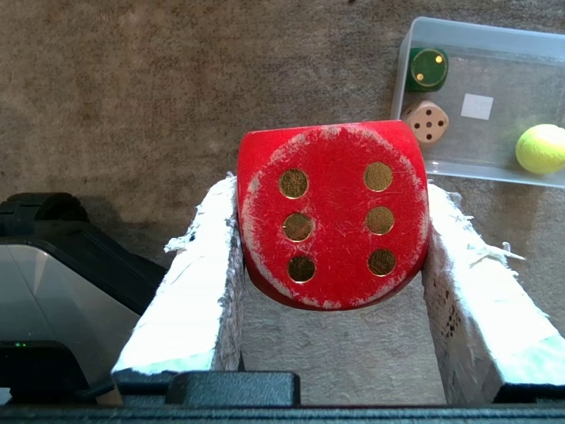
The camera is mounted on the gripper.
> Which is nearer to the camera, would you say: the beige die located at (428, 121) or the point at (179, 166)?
The beige die located at (428, 121).
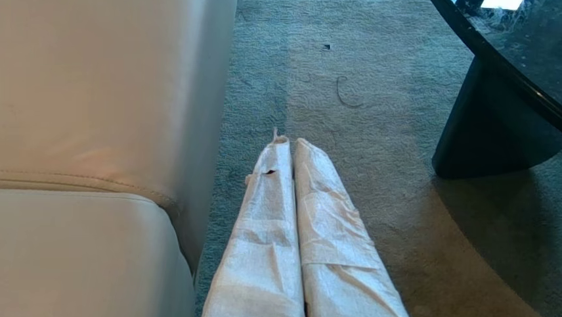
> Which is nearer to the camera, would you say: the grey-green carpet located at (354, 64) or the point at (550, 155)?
The point at (550, 155).
